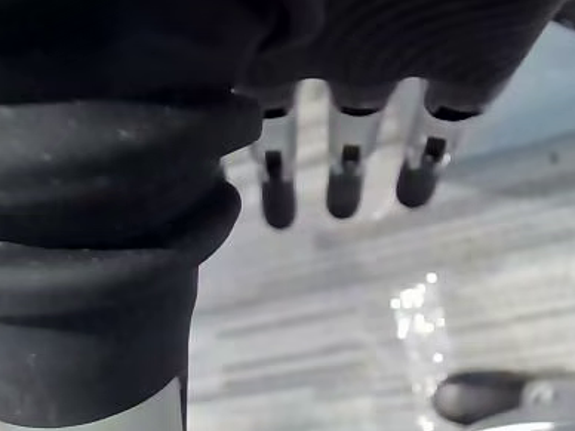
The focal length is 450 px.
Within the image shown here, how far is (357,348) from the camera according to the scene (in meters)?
0.551

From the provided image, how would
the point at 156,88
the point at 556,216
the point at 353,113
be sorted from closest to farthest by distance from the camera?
the point at 156,88, the point at 353,113, the point at 556,216

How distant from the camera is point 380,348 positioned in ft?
1.774

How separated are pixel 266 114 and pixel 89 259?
8.0cm

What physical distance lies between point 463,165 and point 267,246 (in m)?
0.281

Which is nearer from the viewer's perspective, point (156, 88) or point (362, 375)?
point (156, 88)

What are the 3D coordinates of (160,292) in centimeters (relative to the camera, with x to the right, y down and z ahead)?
(-1.8, 1.1, 6.4)

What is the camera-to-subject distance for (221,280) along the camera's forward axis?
0.646 metres

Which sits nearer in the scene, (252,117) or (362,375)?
(252,117)

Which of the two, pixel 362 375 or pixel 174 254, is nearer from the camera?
pixel 174 254

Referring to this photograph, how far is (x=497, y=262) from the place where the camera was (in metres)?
0.514

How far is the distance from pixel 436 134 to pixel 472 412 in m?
0.460

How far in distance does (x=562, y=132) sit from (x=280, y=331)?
42.8 cm

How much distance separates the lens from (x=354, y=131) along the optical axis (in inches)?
5.49

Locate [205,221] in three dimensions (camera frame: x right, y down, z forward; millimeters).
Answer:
(-12, 1, 65)

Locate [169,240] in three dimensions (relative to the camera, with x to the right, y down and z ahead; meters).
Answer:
(-0.016, 0.004, 0.062)

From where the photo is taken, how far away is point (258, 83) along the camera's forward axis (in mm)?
95

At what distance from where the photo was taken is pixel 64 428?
0.223 ft

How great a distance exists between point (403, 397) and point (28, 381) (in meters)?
0.527

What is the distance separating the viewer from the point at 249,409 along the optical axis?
0.587 metres

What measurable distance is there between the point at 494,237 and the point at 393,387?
220 mm

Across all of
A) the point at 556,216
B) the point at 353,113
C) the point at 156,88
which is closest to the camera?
the point at 156,88

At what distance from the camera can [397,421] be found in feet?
1.685
